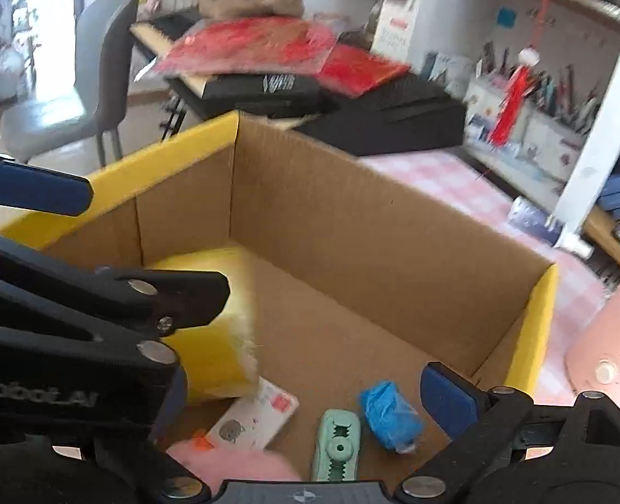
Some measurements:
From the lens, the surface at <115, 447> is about 0.065 metres away.
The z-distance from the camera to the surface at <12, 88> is 2.323 metres.
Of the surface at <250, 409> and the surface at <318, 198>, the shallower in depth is the surface at <250, 409>.
